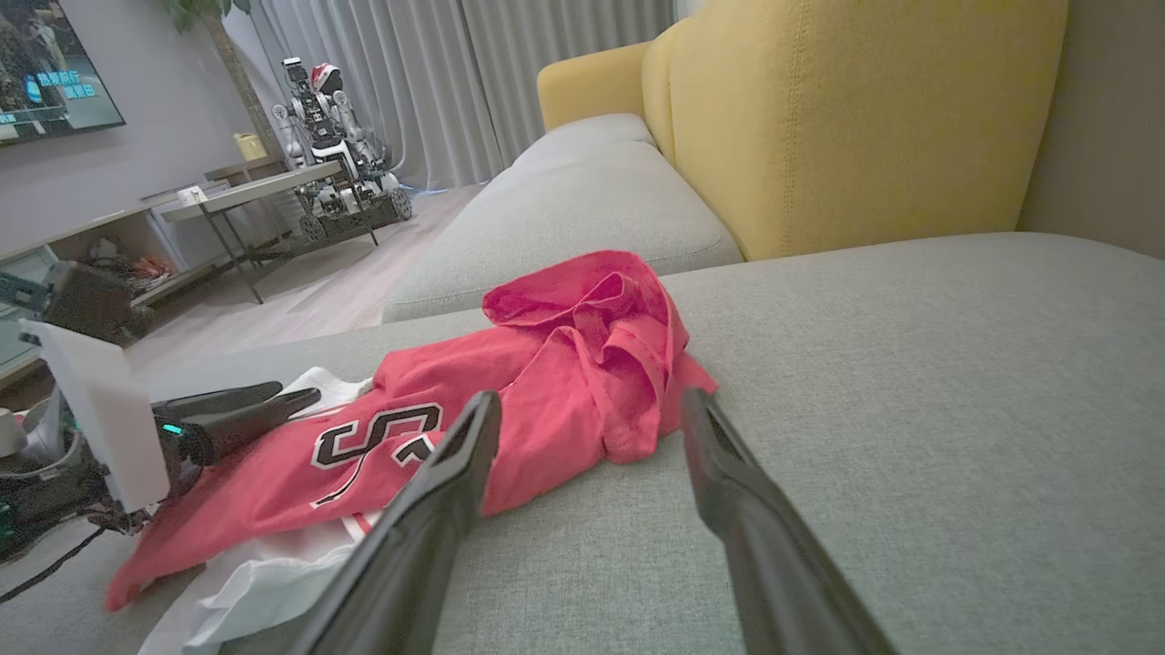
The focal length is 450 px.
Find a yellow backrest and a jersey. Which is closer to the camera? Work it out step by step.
Yellow backrest: pixel (818, 117), depth ≈ 47.5 cm
Jersey: pixel (555, 383), depth ≈ 25.8 cm
Comparison: 25.8 < 47.5
Answer: jersey
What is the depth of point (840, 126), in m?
0.474
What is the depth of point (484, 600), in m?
0.192
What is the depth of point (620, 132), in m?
1.708
